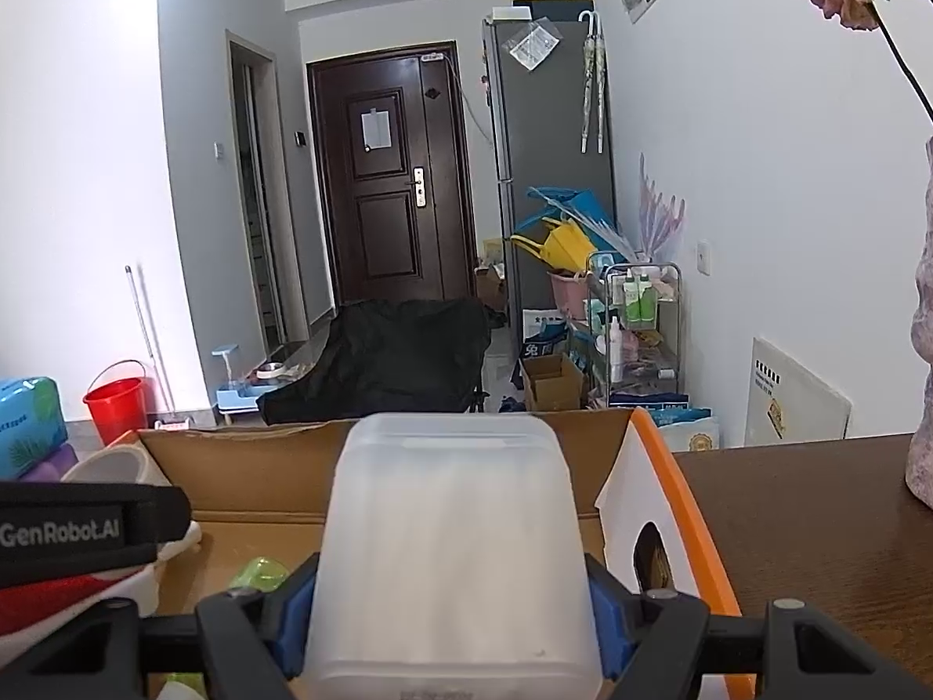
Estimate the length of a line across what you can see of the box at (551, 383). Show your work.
True size ≈ 22.8 cm
Endpoints: (523, 385), (585, 381)
Size in the image = √((585 - 523)² + (385 - 381)²) = 62 px
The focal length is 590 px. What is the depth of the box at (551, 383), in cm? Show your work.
Distance = focal length × true size / size in the image = 590 × 22.8 / 62 = 217.0 cm
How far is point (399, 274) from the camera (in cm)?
457.2
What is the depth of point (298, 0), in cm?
344.8
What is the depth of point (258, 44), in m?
3.13
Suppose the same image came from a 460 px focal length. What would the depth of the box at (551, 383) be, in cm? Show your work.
Distance = focal length × true size / size in the image = 460 × 22.8 / 62 = 169.2 cm
